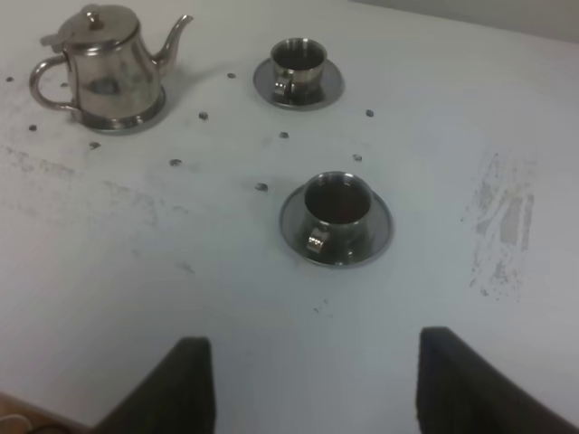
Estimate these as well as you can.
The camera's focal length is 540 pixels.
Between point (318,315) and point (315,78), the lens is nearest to point (318,315).
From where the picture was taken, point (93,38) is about 0.47 m away.
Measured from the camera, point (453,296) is 0.42 m away.
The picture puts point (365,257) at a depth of 0.44 m.
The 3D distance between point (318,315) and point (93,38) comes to 0.30 m.
